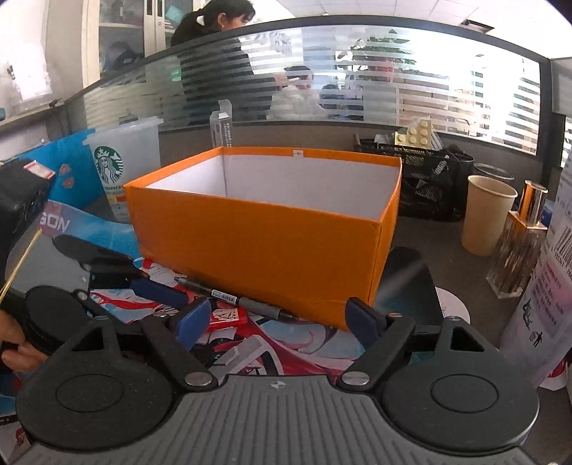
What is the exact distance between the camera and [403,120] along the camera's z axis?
42.0 cm

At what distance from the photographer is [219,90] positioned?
0.521 meters

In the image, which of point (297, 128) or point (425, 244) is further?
point (297, 128)

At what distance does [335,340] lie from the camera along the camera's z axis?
202mm

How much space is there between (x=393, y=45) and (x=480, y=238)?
1.185ft

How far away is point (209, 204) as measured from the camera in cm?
21.3

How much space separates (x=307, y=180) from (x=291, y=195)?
0.039 metres

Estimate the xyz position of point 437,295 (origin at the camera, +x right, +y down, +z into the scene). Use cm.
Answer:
(16.3, 5.8, 23.0)

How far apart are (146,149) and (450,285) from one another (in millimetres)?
494

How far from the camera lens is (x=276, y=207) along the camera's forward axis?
18.1 centimetres

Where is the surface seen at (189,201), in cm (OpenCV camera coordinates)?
(-7.5, -3.2, 22.3)

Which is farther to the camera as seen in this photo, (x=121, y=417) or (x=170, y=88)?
(x=170, y=88)

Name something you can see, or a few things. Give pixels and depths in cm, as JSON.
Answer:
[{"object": "paper cup", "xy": [488, 214], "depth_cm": 25.1}]

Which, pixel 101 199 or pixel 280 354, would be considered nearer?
pixel 280 354

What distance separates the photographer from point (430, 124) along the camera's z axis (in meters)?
0.390

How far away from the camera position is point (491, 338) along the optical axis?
169mm

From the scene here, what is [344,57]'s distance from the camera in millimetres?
401

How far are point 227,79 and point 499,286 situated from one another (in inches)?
23.72
